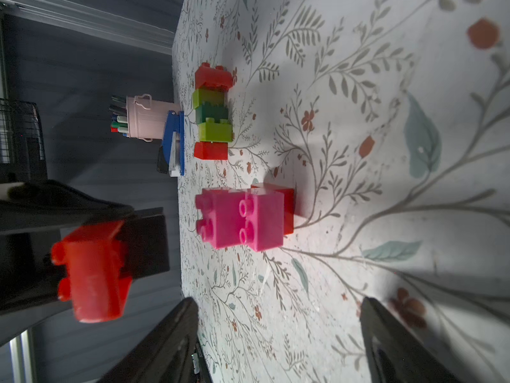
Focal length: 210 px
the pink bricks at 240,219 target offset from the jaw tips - 3 centimeters to the left, 1 centimeter up and 5 centimeters forward.
